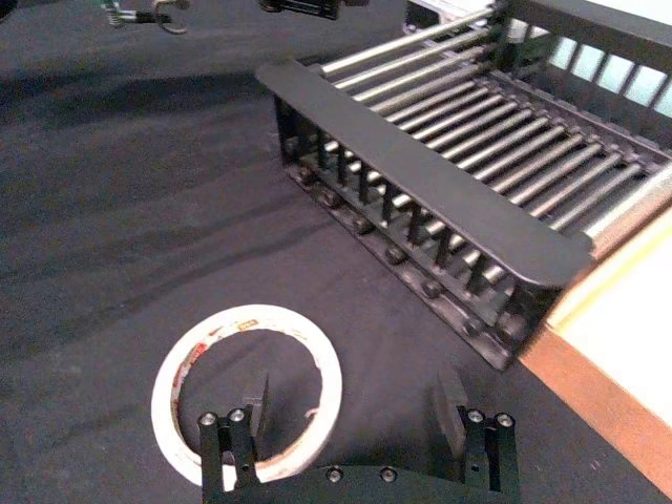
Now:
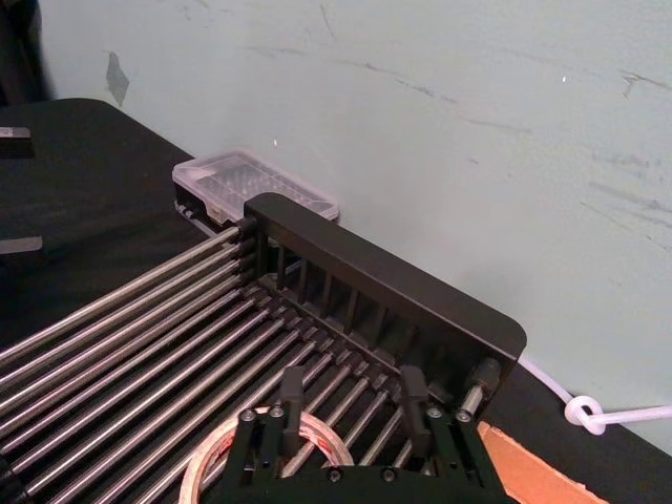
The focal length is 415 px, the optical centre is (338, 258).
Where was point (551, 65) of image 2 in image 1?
out of view
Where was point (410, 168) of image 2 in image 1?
out of view
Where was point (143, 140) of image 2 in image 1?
out of view
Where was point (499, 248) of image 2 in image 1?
out of view
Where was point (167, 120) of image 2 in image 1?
out of view
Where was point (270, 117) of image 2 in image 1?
out of view
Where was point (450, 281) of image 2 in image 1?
out of view
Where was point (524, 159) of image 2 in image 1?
out of view
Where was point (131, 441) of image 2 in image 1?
hidden
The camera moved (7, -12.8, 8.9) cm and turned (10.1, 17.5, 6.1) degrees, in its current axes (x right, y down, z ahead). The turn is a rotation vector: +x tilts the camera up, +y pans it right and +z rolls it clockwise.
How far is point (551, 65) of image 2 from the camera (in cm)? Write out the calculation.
Match in image 1: out of view, so can't triangulate
Depth ≈ 24.0 cm
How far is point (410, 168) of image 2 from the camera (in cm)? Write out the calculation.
Match in image 1: out of view, so can't triangulate
Depth ≈ 33.7 cm
